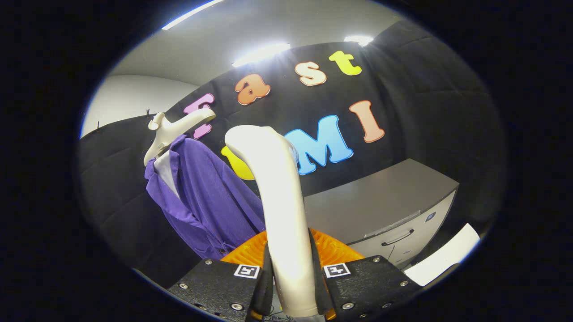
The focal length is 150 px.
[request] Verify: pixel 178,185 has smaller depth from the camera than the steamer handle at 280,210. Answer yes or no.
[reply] no
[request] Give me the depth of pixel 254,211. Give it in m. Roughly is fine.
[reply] 0.35 meters
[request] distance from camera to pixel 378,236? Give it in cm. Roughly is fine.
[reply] 28 centimeters
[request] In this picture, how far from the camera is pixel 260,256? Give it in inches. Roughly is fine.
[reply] 3 inches
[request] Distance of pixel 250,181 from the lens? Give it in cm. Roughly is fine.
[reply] 89 centimeters
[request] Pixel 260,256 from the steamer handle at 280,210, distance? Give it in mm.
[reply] 43 millimeters
